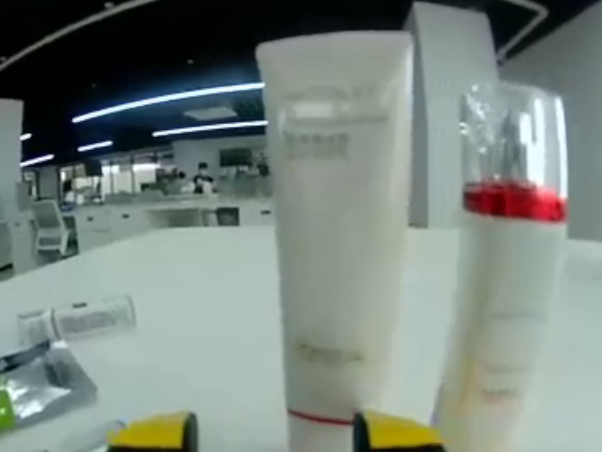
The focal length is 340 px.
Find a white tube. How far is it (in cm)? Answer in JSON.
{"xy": [340, 89], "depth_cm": 10.4}
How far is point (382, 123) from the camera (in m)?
0.104
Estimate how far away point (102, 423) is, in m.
0.167
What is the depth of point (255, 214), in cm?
236.9
